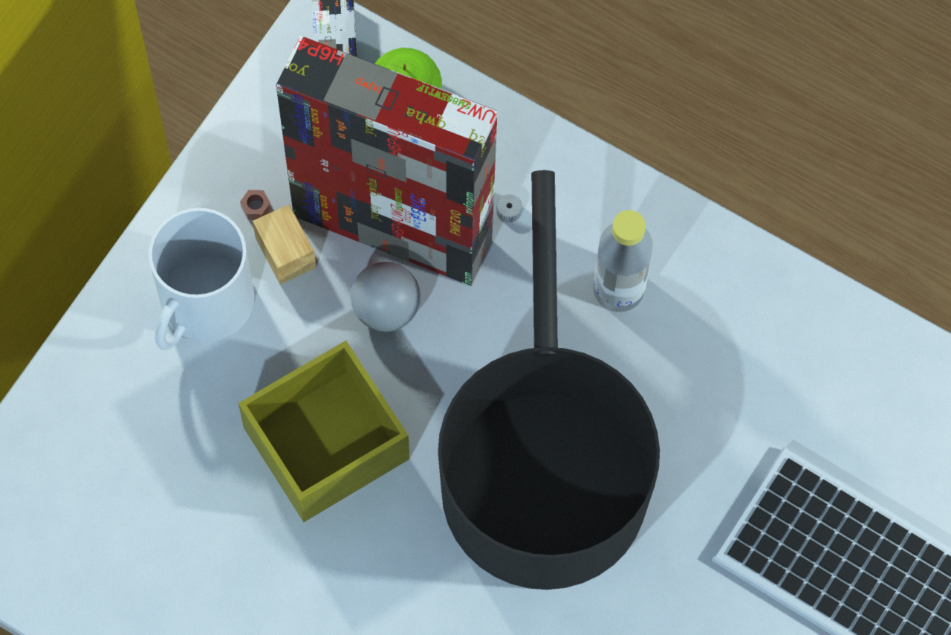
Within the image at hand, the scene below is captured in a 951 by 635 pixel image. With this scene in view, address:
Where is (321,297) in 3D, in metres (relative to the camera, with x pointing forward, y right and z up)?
(2.572, -0.149, 0.019)

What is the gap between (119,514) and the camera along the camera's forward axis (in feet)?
8.17

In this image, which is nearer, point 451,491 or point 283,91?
point 283,91

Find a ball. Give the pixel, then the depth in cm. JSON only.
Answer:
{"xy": [385, 297], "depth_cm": 250.3}

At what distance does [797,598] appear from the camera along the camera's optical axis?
2.45m

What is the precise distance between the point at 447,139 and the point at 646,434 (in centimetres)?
34.3

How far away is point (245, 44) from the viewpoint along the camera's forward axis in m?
3.58

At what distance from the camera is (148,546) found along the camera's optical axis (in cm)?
247.9

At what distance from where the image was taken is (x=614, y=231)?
95.87 inches

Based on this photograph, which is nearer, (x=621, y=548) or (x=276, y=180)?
(x=621, y=548)

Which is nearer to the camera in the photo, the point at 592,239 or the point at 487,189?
the point at 487,189

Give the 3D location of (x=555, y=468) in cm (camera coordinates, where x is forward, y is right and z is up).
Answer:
(250.7, 7.5, -14.2)

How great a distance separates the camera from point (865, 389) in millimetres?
2543

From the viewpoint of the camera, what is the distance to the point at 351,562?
97.48 inches

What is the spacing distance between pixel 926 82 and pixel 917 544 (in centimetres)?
123.6

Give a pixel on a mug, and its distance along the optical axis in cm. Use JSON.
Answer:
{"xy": [200, 276], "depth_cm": 257.4}

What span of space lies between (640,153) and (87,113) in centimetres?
79.4

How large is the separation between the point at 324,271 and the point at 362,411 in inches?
5.89

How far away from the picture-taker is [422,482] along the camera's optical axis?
8.218 ft
